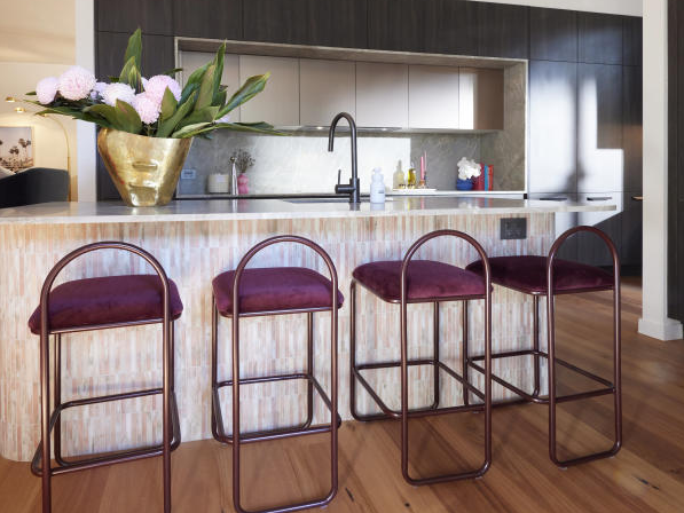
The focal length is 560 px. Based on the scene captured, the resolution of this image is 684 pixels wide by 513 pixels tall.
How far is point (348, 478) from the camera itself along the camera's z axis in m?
1.76

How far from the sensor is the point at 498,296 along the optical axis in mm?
2366

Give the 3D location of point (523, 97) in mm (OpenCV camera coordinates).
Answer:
(1587, -1403, 5034)

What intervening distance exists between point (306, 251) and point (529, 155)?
3.61m

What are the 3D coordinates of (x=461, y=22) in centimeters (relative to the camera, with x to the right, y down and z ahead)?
(99, -197, 475)

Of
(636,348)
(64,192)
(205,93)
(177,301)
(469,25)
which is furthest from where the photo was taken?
(64,192)

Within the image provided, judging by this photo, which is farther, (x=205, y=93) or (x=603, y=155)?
(x=603, y=155)

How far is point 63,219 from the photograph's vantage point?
4.70 ft

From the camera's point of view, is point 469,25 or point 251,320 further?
point 469,25

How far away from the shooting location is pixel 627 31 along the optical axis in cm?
538

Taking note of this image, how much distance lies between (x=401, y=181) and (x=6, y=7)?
191 inches

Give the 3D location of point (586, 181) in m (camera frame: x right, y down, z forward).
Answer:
(2.22, -0.69, 5.27)

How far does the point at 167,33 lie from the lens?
3923 mm

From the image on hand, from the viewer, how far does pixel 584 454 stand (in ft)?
6.38

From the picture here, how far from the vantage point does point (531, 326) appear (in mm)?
2436

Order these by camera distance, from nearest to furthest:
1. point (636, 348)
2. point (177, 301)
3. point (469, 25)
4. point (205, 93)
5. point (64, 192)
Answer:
point (177, 301)
point (205, 93)
point (636, 348)
point (469, 25)
point (64, 192)

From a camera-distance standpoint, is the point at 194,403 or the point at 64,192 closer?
the point at 194,403

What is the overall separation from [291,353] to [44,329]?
3.19ft

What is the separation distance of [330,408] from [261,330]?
1.79 feet

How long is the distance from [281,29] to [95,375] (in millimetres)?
3201

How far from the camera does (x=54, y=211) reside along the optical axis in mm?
1750

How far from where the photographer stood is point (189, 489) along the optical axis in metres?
1.68

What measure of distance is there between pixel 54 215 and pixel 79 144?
267cm
